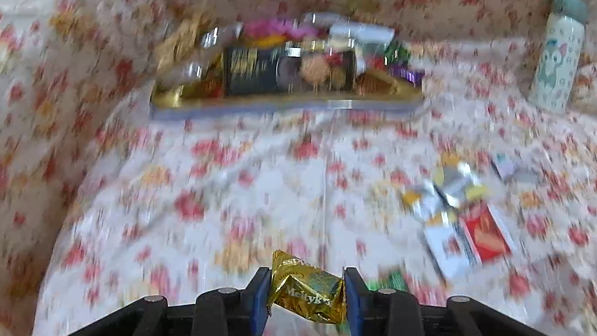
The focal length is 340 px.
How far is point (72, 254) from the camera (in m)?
0.228
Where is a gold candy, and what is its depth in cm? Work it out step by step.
Location: (302, 289)
Opposite edges: (299, 315), (315, 267)
Size in pixels = √((315 - 299)² + (315 - 267)²) = 51 px
Actual size ≈ 2.2 cm
Distance from the camera = focal length × actual size / size in pixels = 340 × 2.2 / 51 = 14.7 cm
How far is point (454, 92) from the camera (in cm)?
39.4
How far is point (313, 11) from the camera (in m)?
0.441
